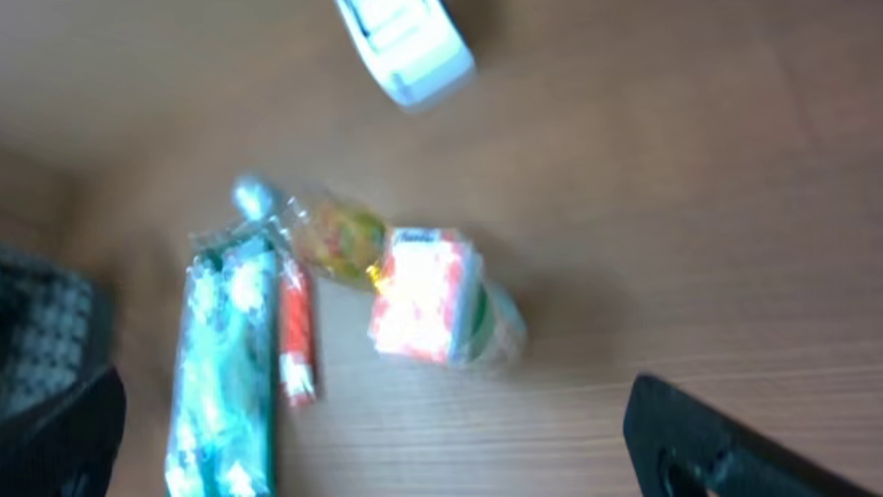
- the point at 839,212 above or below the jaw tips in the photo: Above.
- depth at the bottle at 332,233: 15.8 inches.
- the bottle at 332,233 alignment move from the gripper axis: Left: 1.4 inches, then down: 4.5 inches.
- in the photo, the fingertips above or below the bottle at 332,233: Below.
